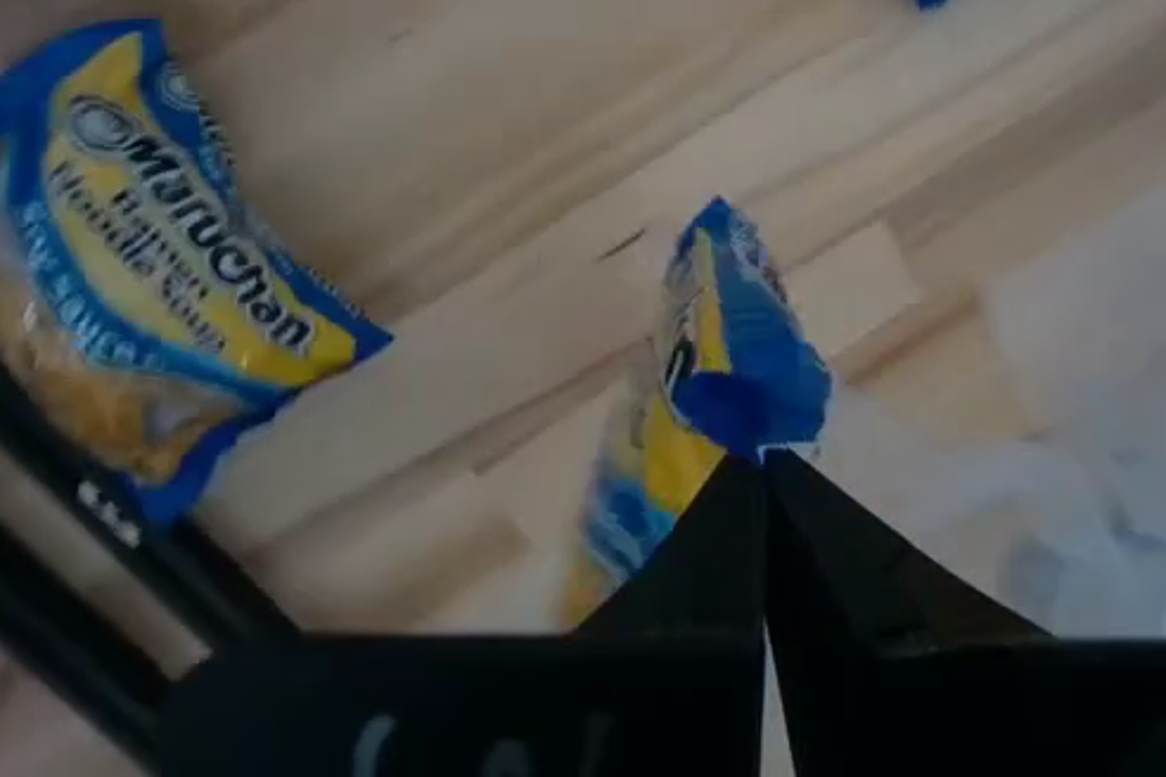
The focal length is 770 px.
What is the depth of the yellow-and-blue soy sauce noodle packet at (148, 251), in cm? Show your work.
Real size ~ 9.8 cm
Edge pixels: (3, 358), (236, 187)
Size in pixels = sqrt((236 - 3)**2 + (358 - 187)**2) = 289 px
Depth = focal length * real size / size in pixels = 770 * 9.8 / 289 = 26.1 cm
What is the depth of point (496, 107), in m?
0.289
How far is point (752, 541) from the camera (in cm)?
7.7
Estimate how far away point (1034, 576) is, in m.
0.390
